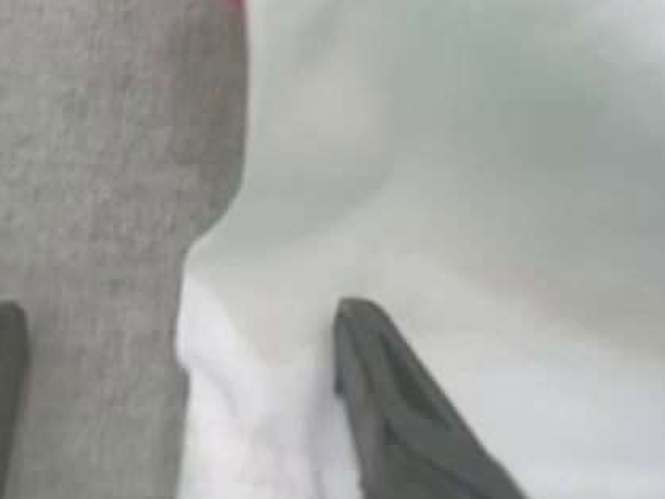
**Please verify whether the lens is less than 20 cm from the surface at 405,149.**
yes

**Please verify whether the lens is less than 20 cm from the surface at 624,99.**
yes

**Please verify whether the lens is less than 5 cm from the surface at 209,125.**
no

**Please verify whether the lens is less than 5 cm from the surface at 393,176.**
no

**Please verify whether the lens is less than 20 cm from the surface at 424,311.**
yes

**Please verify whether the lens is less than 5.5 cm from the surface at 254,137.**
no

